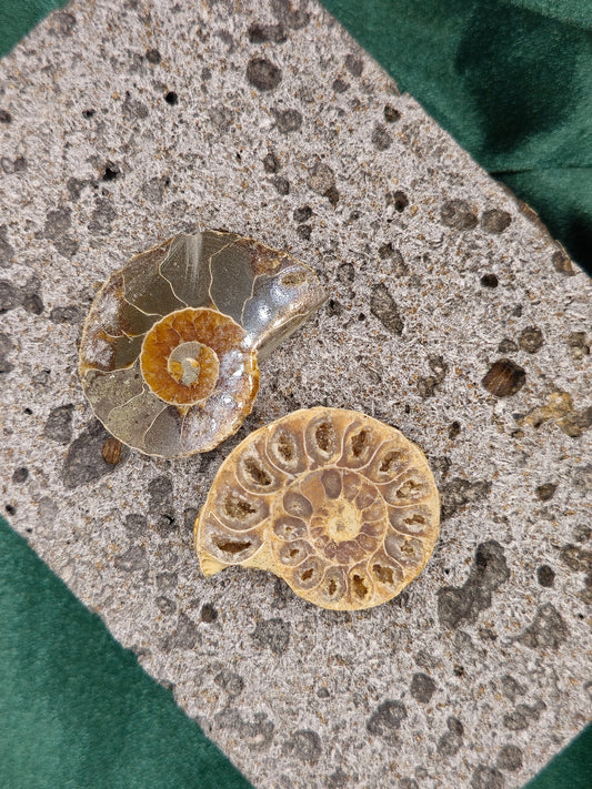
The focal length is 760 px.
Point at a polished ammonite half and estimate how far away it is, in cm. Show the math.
Location: (190, 337)
Endpoints: (106, 426), (277, 251)
Size in the image = √((277 - 106)² + (426 - 251)²) = 245 px
True size ≈ 4.2 cm
Distance from the camera = focal length × true size / size in the image = 760 × 4.2 / 245 = 13.0 cm
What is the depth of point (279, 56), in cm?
13.0
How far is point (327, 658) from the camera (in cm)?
14.1
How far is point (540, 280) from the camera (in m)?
0.13
